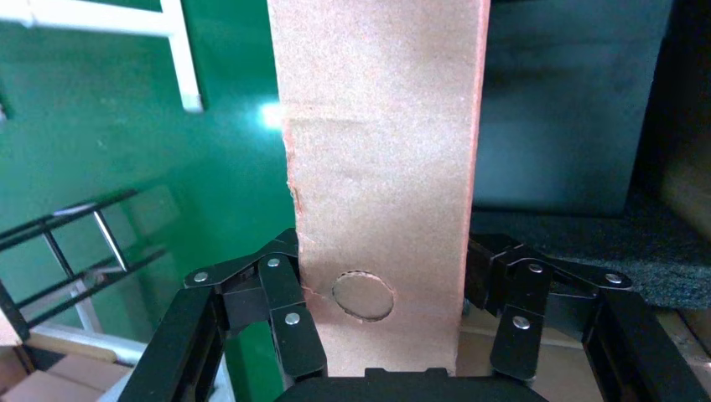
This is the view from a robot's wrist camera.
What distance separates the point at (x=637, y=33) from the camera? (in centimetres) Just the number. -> 33.0
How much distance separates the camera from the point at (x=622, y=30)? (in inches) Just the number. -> 13.2
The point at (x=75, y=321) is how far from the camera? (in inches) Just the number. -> 59.7
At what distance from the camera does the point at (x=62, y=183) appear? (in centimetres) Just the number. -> 140.8
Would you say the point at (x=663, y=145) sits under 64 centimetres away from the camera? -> Yes
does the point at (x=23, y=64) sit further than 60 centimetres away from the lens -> Yes
